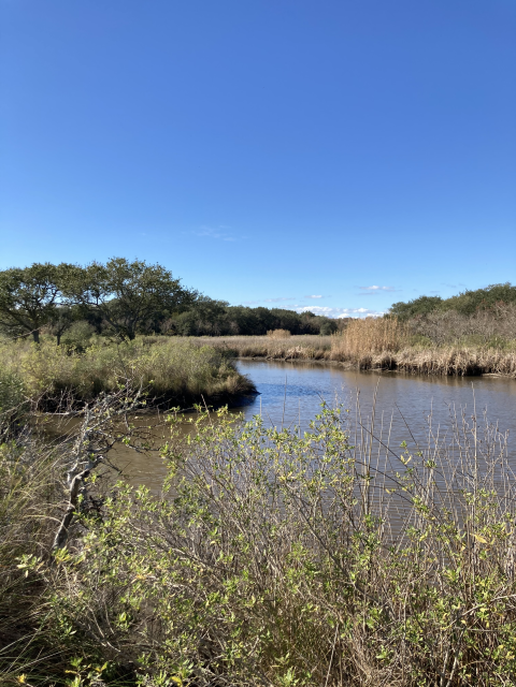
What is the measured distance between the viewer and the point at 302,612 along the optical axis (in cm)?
194

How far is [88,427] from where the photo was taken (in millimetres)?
2881

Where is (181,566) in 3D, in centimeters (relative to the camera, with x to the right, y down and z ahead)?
(-35, 102, 206)

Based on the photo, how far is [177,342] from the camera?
1823cm

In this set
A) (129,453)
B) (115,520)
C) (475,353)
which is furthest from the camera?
(475,353)

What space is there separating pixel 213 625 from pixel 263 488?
737 mm

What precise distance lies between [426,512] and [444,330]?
2492 cm

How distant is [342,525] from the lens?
7.97 ft

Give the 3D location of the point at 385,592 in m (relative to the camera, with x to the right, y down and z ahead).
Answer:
(0.58, 1.13, 2.05)

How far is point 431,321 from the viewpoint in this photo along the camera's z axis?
26844 mm

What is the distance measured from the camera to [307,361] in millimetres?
28172

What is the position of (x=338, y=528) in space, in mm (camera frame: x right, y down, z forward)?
(445, 1031, 2512)

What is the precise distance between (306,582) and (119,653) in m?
0.84

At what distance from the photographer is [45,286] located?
63.7 feet

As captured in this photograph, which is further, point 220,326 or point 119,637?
point 220,326

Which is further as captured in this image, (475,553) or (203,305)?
(203,305)

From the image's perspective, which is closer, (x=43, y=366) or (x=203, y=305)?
(x=43, y=366)

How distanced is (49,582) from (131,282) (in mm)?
16868

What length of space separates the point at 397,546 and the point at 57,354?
1145 cm

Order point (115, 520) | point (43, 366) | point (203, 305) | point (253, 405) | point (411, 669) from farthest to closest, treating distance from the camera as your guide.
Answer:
point (203, 305) → point (253, 405) → point (43, 366) → point (115, 520) → point (411, 669)

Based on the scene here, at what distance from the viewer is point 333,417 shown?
2.52 metres

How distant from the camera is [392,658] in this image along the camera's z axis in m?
1.80

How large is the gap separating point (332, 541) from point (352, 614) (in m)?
0.34
